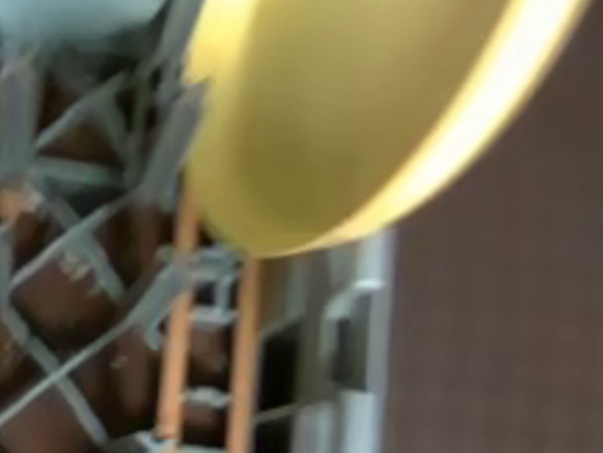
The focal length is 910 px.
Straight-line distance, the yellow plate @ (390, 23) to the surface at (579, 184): 162 millimetres.
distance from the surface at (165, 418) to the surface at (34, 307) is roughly 64 millimetres
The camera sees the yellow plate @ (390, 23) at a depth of 282 millimetres.
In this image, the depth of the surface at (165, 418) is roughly 314 millimetres.
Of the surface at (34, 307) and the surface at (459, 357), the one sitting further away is the surface at (459, 357).
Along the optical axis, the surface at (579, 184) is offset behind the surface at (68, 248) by 89 millimetres.
